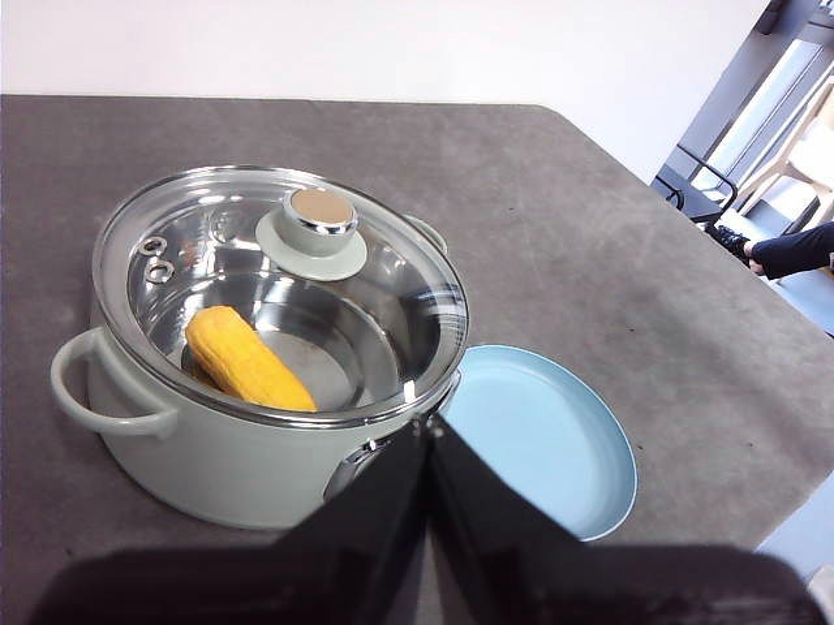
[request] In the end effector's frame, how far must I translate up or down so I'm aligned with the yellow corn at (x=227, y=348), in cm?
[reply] 8.4 centimeters down
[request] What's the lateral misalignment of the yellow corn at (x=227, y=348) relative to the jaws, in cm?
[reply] 12.9 centimeters to the left
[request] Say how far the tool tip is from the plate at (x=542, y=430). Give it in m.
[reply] 0.431 meters
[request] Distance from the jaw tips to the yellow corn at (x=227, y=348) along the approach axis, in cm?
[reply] 23.7 centimeters
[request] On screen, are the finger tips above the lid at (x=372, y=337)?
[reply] no
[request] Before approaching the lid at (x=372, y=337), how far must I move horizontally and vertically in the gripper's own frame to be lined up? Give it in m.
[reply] 0.046 meters to the left, 0.118 meters down
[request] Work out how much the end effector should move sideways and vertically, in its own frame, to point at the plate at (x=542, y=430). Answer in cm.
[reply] 10.6 centimeters to the right, 21.9 centimeters down
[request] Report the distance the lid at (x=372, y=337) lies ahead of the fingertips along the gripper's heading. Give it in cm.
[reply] 33.5 centimeters
